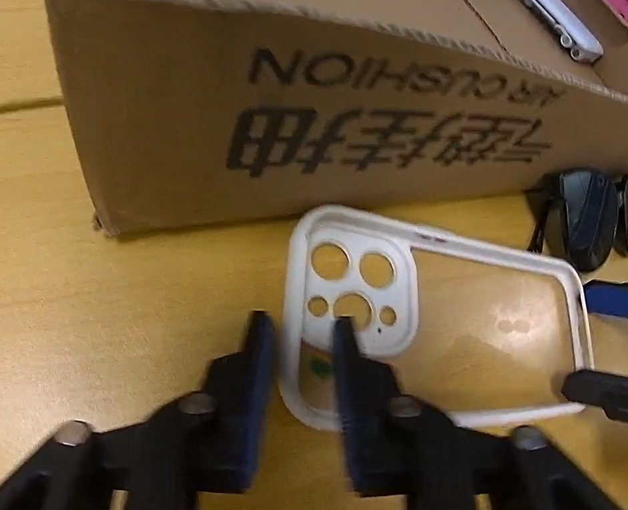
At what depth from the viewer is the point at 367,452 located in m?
0.07

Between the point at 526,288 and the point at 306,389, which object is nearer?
the point at 306,389

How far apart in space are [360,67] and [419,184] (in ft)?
0.25

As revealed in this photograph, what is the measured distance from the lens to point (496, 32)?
0.26m

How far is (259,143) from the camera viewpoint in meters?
0.10

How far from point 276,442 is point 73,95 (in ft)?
0.36

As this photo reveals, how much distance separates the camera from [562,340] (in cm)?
16.9

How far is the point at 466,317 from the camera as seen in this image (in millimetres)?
158

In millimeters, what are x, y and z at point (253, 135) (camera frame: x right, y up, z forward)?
(-14, 28, 93)

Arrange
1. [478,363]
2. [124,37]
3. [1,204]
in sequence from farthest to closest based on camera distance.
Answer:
[478,363] > [1,204] > [124,37]

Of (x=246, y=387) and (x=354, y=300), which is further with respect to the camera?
(x=354, y=300)

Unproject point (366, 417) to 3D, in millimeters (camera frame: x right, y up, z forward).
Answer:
(11, -35, 84)

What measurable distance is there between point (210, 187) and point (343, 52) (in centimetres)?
5.6

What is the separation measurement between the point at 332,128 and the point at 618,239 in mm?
219

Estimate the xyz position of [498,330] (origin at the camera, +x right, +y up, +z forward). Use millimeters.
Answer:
(78, -33, 160)

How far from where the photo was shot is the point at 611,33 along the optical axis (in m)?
0.29

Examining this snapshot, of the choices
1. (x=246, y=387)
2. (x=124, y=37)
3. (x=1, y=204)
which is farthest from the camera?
(x=1, y=204)

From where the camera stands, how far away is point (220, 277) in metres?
0.14

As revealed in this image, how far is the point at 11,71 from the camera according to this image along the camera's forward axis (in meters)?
0.13

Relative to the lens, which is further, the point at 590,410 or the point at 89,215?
the point at 590,410

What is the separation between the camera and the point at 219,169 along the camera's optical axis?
10.3 cm

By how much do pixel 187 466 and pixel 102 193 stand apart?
7.3 centimetres

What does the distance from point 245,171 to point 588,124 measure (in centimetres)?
13.0
